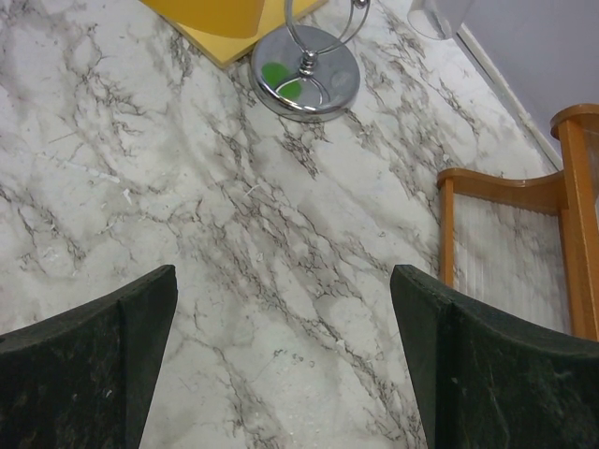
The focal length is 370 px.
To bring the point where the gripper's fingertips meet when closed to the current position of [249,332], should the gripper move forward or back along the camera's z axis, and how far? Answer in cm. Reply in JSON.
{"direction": "forward", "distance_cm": 21.9}

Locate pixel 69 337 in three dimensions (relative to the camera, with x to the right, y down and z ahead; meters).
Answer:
(-0.051, 0.024, 0.080)

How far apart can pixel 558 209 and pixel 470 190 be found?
12.6 cm

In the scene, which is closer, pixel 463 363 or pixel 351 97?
pixel 463 363

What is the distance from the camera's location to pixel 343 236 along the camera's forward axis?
0.423 m

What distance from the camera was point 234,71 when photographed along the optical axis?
1.557ft

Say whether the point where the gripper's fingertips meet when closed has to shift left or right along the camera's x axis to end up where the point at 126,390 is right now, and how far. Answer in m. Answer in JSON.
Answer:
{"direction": "left", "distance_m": 0.043}

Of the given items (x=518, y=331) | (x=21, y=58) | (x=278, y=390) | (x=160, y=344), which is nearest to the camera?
(x=518, y=331)

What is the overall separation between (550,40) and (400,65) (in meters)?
0.201

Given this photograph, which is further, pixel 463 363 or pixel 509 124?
pixel 509 124

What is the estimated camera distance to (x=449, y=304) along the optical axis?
0.098 meters

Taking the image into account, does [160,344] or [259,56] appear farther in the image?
[259,56]

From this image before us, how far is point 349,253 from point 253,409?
187 mm

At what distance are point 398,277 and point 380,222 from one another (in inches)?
11.97

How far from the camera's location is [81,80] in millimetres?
431

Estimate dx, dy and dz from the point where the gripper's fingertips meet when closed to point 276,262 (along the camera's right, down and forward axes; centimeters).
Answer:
(-2.0, 2.1, 24.9)

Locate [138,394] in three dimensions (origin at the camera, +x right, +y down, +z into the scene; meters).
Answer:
(-0.050, 0.051, 0.111)

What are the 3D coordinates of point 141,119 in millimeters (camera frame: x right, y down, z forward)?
(-186, -125, 427)

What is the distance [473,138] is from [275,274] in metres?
0.338

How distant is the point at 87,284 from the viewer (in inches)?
14.00

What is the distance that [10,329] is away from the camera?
33.1 cm

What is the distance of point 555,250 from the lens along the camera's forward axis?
1.537 ft

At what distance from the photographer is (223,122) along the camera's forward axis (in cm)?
44.6

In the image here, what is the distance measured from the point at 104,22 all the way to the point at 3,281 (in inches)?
13.20

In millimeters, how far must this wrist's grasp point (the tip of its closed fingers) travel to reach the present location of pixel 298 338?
245

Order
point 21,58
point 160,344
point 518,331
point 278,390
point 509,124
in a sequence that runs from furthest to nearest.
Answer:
point 509,124 → point 21,58 → point 278,390 → point 160,344 → point 518,331

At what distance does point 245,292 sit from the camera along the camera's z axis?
38.1cm
